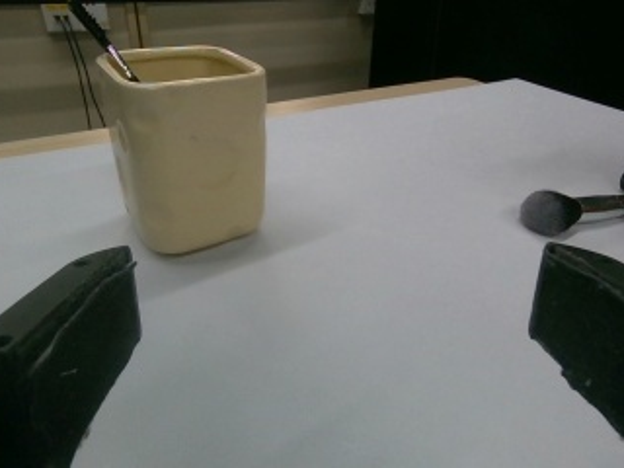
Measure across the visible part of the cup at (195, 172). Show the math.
True span ≈ 13.2 cm
Endpoints: (178, 47), (206, 246)
Span in the image = √((206 - 178)² + (246 - 47)²) = 201 px
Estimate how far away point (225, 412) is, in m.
0.184
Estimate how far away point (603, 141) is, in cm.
46.7
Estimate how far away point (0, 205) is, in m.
0.311
